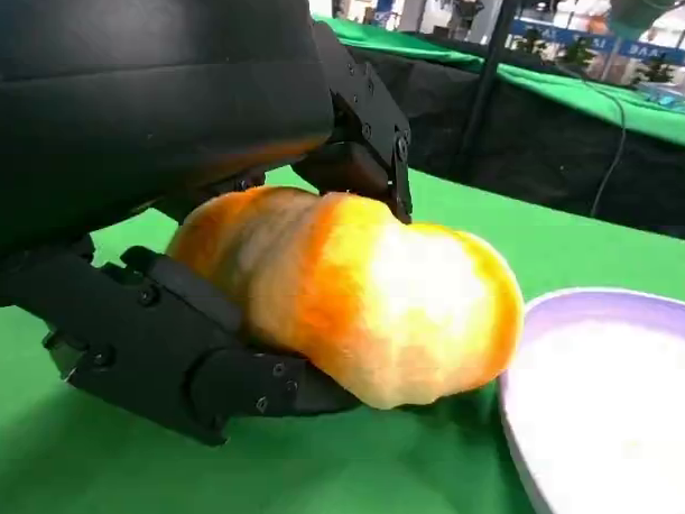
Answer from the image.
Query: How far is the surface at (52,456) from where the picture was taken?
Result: 11.6 centimeters.
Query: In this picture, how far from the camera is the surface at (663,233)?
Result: 72.0 centimeters.
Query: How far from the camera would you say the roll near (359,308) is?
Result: 10.6 centimeters.
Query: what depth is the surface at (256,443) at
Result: 12.8 centimeters.
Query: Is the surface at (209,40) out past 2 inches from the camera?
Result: Yes.
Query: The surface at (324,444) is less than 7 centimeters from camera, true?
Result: No.
